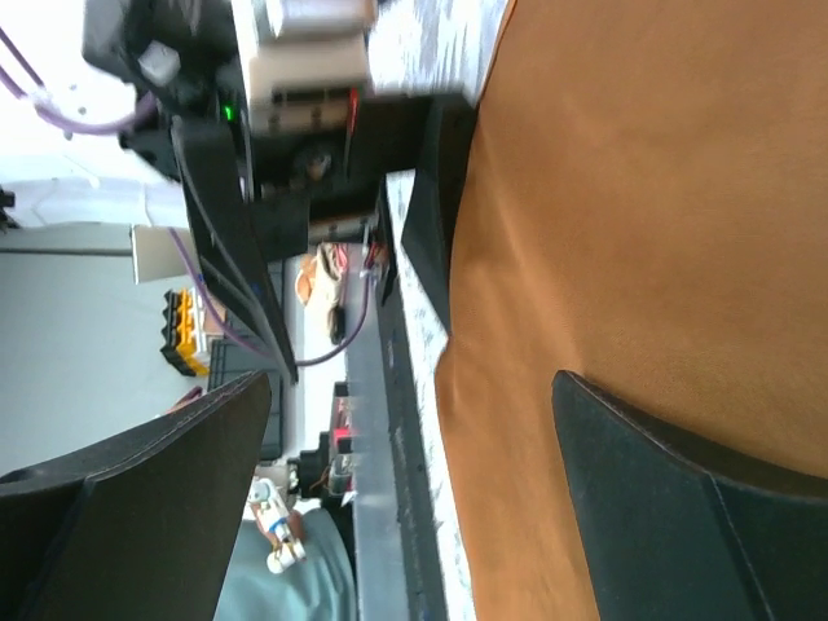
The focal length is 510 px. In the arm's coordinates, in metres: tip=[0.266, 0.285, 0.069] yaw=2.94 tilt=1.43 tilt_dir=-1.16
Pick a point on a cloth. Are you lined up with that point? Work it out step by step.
Cloth: pixel (642, 238)
Where the gripper would land, going straight down: (578, 379)
Error right in the image ≈ 0.034 m
Error up in the image ≈ 0.039 m
Image right, in the arm's axes = (cos(yaw), sin(yaw)) = (cos(2.94), sin(2.94)) = (-0.980, 0.200)
Image up, in the arm's axes = (-sin(yaw), cos(yaw)) = (-0.200, -0.980)
Move = error right × image right + error up × image up = 0.034 × (-0.980, 0.200) + 0.039 × (-0.200, -0.980) = (-0.041, -0.031) m
Target = tip + move = (0.266, 0.285) + (-0.041, -0.031) = (0.225, 0.254) m
Length of the move = √((-0.041)² + (-0.031)²) = 0.051 m
Lined up (within 0.02 m)? 0.051 ≥ 0.02, so no
